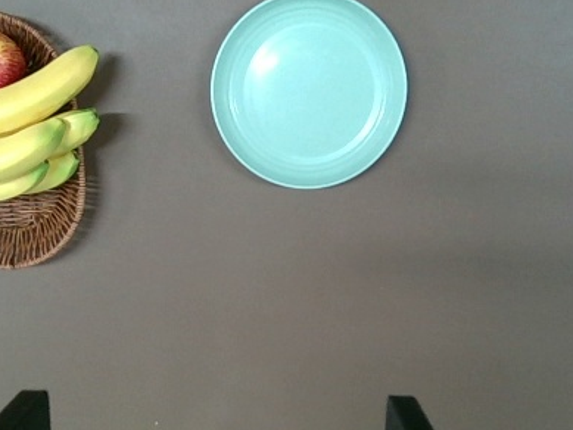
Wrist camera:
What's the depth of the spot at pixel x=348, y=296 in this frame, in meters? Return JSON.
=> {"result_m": 0.66}
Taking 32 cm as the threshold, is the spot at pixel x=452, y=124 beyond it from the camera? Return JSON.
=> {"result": true}
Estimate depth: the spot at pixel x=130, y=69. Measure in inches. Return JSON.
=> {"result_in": 24}
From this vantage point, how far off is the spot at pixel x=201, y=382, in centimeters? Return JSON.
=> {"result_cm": 69}
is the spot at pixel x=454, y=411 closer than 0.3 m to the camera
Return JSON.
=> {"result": false}
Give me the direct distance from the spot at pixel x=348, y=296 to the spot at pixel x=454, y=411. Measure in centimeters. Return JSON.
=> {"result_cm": 19}
